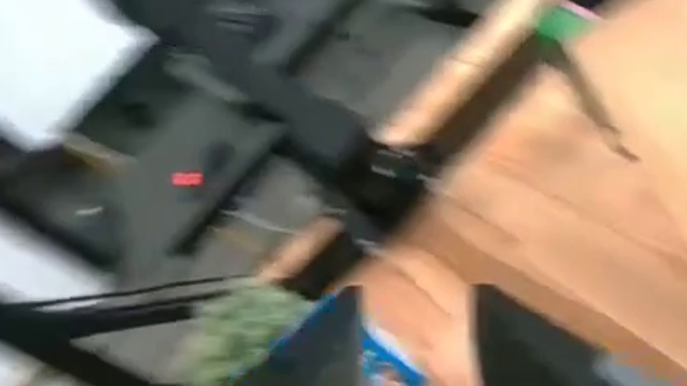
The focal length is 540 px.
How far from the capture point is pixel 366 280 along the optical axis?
0.654m

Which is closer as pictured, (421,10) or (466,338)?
(466,338)

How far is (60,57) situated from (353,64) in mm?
1703

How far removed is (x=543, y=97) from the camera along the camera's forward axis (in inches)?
25.71

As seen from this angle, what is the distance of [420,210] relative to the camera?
2.202ft

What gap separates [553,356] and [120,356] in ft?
2.112

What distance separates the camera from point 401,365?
1.580 ft

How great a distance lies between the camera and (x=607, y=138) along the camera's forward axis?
543 mm

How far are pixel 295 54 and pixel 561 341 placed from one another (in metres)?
0.940

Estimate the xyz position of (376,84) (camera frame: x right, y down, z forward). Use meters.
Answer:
(0.196, -0.622, 3.110)

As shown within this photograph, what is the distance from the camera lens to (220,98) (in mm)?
1279

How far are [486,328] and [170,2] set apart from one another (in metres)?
0.551

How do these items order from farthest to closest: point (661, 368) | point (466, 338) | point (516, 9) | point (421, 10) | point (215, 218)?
point (421, 10)
point (215, 218)
point (516, 9)
point (466, 338)
point (661, 368)

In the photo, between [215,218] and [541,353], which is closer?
[541,353]

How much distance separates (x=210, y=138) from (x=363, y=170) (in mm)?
603

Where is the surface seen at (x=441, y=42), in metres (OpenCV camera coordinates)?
(0.534, -0.811, 2.916)

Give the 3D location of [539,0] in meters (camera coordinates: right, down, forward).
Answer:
(0.292, -0.285, 0.793)

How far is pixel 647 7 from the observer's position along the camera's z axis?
396 mm

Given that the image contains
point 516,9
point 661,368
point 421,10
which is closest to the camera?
point 661,368

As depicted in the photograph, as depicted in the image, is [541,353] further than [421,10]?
No

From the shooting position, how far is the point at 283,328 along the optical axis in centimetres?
53.6

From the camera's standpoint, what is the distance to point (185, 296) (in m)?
0.630

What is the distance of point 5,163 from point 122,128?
729 mm
